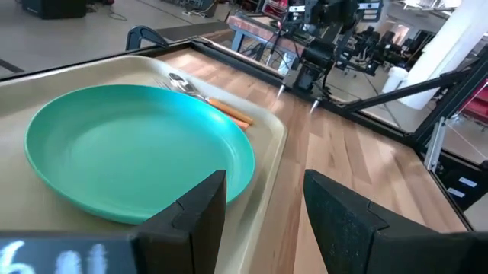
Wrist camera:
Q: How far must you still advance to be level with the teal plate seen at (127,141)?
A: Looks like 201 mm.
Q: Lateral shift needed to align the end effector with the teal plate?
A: Roughly 164 mm left for the teal plate.
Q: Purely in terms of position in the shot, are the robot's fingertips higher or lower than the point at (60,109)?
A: The robot's fingertips are lower in the shot.
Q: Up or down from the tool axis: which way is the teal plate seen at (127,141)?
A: It's down in the gripper's frame.
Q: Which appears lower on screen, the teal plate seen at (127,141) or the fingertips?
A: The fingertips are lower in the camera image.
